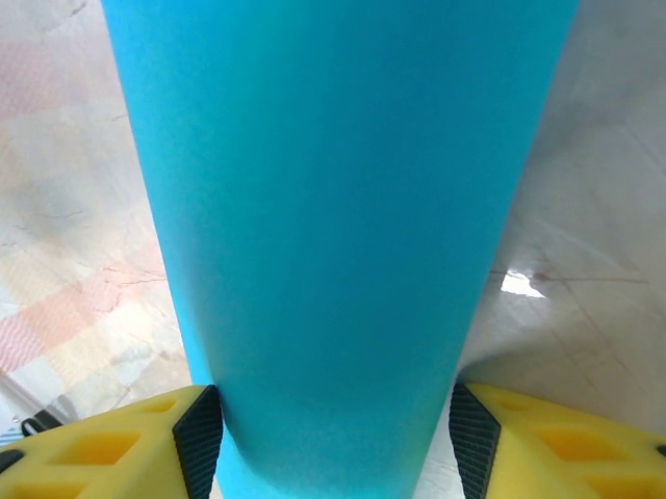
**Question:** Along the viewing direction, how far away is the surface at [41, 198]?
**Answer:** 178 millimetres

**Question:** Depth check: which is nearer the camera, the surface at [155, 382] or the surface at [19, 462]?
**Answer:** the surface at [19, 462]

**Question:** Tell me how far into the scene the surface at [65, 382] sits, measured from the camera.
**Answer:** 326 millimetres

